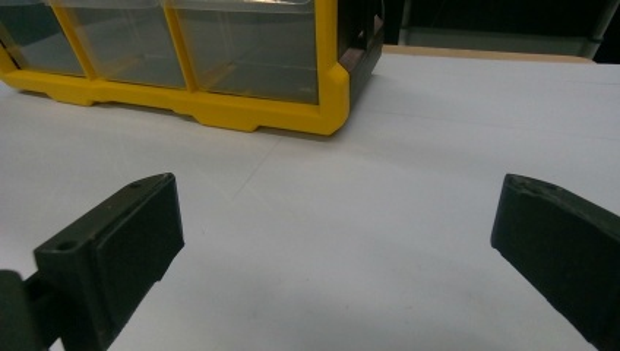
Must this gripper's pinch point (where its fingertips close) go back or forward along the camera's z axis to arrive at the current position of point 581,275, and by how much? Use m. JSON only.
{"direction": "back", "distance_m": 0.045}

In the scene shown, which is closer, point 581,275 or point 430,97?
point 581,275

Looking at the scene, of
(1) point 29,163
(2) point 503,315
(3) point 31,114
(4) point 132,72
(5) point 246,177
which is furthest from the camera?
(3) point 31,114

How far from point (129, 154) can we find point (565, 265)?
270mm

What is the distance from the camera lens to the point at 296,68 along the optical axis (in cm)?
22.3

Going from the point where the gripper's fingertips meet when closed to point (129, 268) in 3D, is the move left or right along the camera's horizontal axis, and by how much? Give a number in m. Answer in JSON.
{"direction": "left", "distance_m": 0.048}

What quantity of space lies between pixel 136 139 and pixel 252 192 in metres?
0.13

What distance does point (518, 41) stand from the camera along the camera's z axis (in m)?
1.34

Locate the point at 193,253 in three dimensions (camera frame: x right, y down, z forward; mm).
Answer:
(-62, 42, 171)

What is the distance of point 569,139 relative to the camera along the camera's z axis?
230mm

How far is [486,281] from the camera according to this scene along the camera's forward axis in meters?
0.15

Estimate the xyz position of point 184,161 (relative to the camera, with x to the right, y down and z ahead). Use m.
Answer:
(-0.093, -0.010, 0.238)

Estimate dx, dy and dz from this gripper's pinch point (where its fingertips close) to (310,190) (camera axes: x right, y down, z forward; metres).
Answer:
(-0.008, 0.004, 0.092)

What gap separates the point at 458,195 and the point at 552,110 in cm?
14.6

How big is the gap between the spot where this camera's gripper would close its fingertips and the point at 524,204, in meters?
0.06

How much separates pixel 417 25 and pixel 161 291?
156.5 cm

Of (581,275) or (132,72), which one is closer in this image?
(581,275)

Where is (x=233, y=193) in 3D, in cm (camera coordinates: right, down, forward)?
(-5.0, 1.2, 20.7)

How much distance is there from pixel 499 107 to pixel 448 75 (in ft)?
0.25

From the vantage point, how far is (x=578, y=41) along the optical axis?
4.170 ft

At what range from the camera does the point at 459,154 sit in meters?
0.23

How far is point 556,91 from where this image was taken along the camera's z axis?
0.941 ft

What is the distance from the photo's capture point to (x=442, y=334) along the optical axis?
0.13 metres

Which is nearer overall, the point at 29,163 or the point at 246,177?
the point at 246,177

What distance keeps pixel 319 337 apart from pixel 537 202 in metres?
0.10

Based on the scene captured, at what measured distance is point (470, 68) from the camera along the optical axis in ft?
1.11

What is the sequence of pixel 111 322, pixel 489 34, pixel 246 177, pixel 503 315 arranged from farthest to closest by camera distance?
1. pixel 489 34
2. pixel 246 177
3. pixel 503 315
4. pixel 111 322
